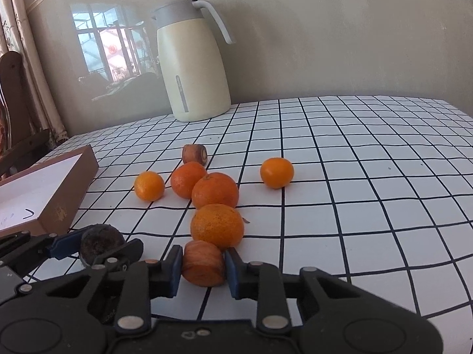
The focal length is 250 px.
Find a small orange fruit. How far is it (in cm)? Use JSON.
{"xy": [276, 171], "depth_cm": 22.4}
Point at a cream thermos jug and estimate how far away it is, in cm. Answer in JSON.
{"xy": [190, 59], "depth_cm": 42.7}
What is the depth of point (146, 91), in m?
0.625
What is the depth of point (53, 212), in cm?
23.4
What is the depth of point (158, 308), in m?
0.151
